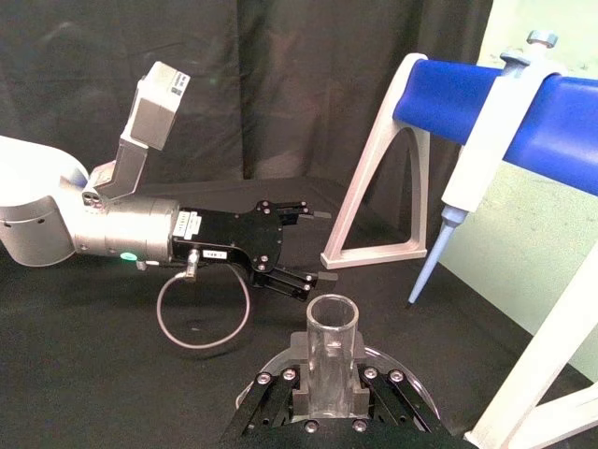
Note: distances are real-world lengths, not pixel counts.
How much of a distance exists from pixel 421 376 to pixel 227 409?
0.191m

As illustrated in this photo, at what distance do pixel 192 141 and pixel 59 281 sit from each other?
0.364 meters

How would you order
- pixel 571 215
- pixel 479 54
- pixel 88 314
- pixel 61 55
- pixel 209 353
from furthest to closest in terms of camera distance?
pixel 479 54
pixel 571 215
pixel 61 55
pixel 88 314
pixel 209 353

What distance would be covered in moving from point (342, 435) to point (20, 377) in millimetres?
342

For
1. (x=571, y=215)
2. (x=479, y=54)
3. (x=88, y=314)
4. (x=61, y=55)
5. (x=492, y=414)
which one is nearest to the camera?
(x=492, y=414)

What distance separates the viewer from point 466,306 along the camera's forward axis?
1.517ft

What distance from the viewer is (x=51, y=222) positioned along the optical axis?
0.298 meters

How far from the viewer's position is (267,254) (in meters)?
0.326

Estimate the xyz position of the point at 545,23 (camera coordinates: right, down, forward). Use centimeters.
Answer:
(43.3, -35.3, 64.0)

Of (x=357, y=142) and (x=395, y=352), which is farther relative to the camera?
(x=357, y=142)

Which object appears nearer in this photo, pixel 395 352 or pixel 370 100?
pixel 395 352

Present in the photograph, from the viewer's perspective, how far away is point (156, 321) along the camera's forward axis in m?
0.386

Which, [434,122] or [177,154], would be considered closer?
[434,122]

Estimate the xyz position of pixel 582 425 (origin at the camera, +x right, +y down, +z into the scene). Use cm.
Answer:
(23.9, 16.8, 30.7)

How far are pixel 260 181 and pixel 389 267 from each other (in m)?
0.363

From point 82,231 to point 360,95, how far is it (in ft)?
2.060

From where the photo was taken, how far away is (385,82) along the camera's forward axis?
76.6cm

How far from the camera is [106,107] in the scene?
24.94 inches

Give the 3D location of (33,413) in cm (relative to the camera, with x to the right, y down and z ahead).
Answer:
(-20.8, 14.8, 28.7)

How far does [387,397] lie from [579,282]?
0.178 metres

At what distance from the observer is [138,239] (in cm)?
30.8

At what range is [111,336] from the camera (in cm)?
36.3

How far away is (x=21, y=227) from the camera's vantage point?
0.288 metres
